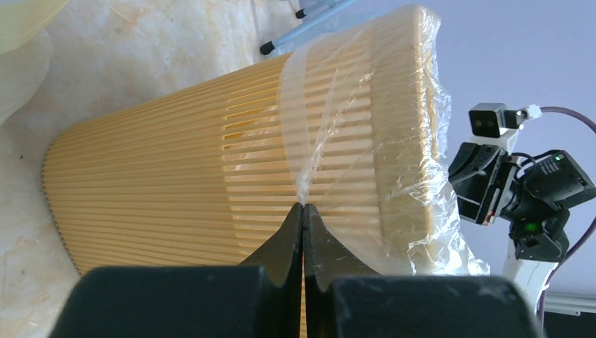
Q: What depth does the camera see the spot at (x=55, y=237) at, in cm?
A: 27.4 cm.
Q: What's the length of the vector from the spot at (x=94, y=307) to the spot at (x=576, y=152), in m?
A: 0.933 m.
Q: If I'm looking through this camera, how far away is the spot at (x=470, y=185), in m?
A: 0.399 m.
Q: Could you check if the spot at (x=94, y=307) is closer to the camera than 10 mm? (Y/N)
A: N.
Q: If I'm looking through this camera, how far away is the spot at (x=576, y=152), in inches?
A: 27.5 in.
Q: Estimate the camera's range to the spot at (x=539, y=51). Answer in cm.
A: 68.5 cm.
